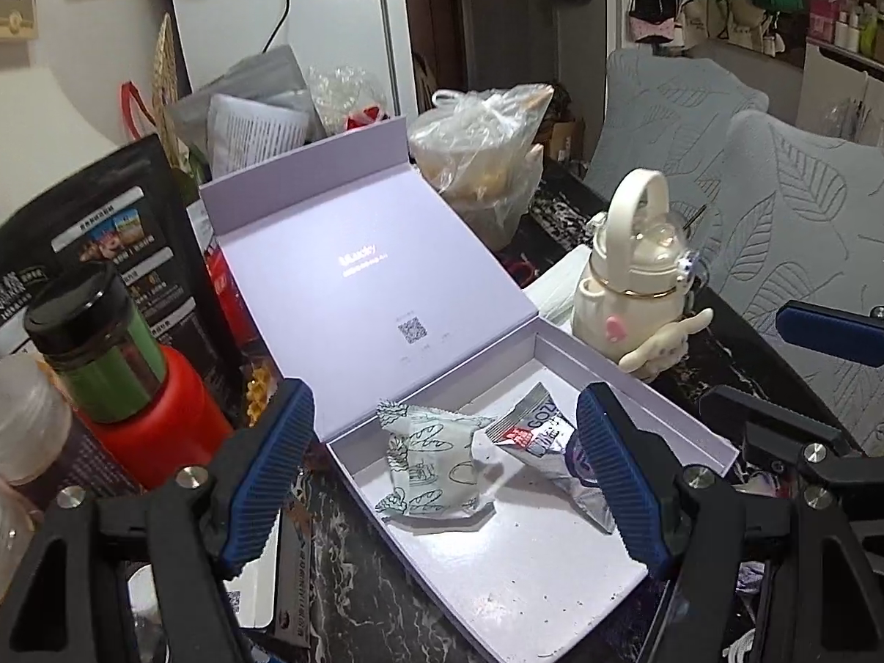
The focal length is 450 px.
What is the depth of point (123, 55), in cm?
62.2
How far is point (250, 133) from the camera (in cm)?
48.6
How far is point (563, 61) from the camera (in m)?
2.293
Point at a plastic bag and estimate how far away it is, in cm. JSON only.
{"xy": [469, 146], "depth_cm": 47.3}
